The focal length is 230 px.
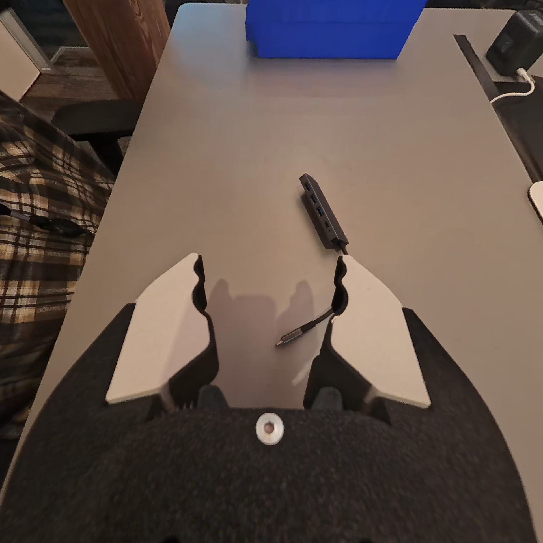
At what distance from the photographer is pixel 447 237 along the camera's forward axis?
0.283 m

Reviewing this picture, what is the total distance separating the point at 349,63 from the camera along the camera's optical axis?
426 millimetres

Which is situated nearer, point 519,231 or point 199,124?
point 519,231

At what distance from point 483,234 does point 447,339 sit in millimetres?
152

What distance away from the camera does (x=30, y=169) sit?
0.921 ft

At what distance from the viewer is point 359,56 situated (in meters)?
0.425

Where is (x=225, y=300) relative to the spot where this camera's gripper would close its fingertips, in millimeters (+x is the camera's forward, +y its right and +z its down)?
(106, -50, 42)

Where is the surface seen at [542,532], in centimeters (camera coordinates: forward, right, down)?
(17.9, 21.3, 20.5)

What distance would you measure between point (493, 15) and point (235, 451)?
2.939ft

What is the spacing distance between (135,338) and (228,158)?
319 mm

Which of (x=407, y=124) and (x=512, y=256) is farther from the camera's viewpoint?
(x=407, y=124)

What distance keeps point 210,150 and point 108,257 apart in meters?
0.205

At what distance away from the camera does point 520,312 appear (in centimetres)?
24.7

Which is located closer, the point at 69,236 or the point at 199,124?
the point at 69,236

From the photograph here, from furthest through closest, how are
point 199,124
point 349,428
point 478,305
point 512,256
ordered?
point 199,124
point 512,256
point 478,305
point 349,428

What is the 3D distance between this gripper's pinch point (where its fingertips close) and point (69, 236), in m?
0.298

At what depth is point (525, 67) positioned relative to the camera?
1.313 feet

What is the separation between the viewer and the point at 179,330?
7.7 cm

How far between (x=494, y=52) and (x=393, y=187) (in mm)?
393

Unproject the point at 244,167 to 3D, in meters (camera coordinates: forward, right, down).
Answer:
(0.325, -0.039, -0.148)

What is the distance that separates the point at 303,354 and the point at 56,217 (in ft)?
1.107

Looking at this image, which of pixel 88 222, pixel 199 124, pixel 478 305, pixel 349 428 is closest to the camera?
pixel 349 428

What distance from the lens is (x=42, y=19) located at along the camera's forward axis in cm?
171.1

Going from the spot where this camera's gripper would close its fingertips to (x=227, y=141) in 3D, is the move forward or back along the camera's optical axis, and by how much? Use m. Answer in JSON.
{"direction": "forward", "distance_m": 0.202}

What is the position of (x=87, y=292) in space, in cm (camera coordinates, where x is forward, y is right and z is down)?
(25.2, -20.4, 2.4)

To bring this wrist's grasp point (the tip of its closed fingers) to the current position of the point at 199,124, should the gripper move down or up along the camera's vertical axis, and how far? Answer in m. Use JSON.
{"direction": "up", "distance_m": 0.222}

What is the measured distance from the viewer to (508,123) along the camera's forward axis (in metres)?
0.364
